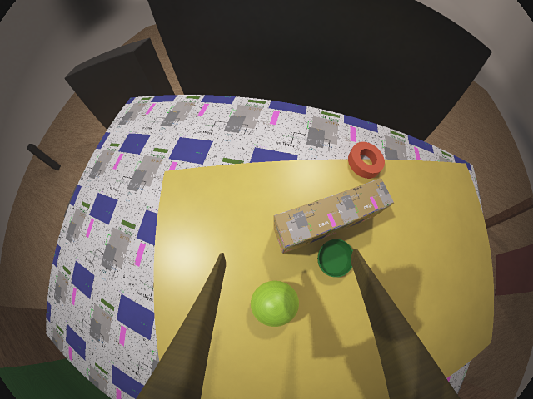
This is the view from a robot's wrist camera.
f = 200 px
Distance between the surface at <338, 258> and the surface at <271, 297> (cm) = 11.3
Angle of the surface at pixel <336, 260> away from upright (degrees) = 90
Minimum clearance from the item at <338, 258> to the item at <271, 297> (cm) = 4.4
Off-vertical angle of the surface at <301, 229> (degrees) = 90
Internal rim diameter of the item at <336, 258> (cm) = 4.8
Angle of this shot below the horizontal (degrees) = 68
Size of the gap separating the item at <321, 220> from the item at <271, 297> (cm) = 3.7
